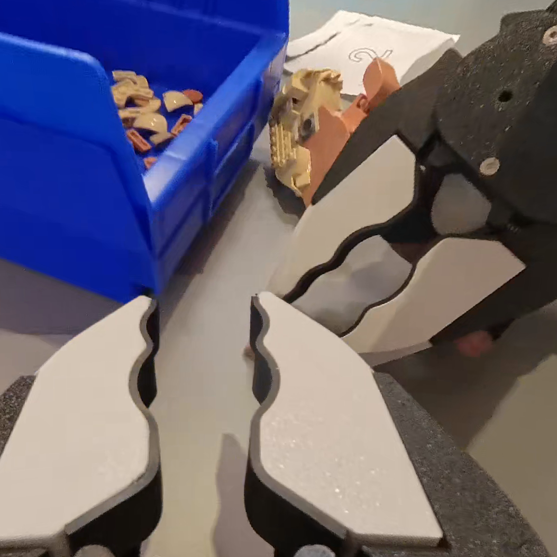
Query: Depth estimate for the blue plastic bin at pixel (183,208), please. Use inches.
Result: The blue plastic bin at pixel (183,208) sits about 7.8 in away.
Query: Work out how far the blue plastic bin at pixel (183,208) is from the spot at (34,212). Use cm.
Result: It's about 6.8 cm.
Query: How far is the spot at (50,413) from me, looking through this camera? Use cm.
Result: Approximately 7.4 cm.
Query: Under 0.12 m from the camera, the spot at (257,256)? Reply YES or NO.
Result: NO
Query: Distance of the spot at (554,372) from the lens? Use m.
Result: That's 0.255 m.
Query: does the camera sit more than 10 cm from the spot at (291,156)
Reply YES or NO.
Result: YES
